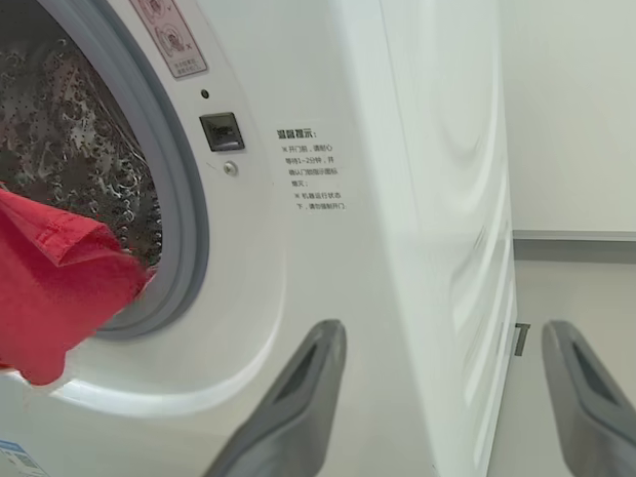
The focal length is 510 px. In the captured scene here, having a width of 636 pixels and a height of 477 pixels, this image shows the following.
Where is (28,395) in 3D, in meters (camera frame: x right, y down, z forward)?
(-0.299, 0.165, 0.559)

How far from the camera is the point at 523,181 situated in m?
0.903

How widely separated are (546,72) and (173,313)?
0.700 meters

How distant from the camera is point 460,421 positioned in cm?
44.3

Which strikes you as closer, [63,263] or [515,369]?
[63,263]

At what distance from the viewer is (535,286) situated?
0.925 m

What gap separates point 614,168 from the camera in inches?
32.38

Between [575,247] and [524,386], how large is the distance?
44.8 centimetres

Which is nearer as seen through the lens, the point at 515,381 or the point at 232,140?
the point at 232,140

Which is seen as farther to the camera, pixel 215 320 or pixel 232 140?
pixel 215 320

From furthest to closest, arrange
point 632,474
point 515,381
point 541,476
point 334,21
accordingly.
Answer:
point 515,381, point 541,476, point 334,21, point 632,474

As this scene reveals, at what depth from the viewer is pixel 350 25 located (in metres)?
0.263

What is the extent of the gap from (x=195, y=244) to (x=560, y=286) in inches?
29.84

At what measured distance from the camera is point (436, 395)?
37.7cm

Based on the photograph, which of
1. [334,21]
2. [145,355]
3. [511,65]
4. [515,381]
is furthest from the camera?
[511,65]

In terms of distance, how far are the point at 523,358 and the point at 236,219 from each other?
0.590 metres

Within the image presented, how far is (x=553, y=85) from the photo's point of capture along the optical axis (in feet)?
2.679

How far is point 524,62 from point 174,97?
0.671 m

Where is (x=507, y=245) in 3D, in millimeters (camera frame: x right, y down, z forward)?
(276, 6, 721)

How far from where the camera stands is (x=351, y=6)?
264mm

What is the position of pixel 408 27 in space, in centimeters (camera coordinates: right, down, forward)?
(5.7, -13.1, 33.3)

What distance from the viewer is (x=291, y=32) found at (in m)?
0.269

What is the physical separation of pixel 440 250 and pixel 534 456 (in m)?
0.384
